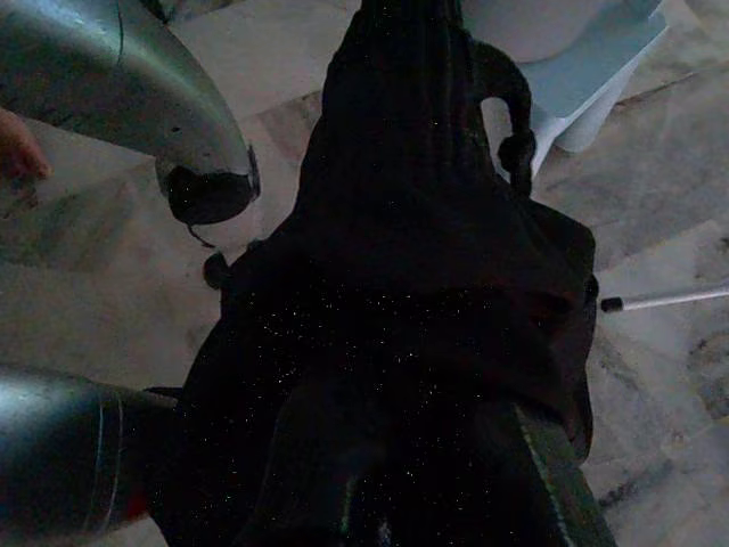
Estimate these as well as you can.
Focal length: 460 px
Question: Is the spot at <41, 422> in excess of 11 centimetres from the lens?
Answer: Yes

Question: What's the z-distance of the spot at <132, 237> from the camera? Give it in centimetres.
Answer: Roughly 84.0 centimetres from the viewpoint.

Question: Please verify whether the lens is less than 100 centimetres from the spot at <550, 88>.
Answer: Yes

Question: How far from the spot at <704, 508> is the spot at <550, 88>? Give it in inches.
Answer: Roughly 26.7 inches in a straight line.

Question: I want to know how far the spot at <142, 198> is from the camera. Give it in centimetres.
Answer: It's roughly 86.9 centimetres from the lens.

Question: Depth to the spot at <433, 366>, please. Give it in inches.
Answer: Around 2.7 inches.

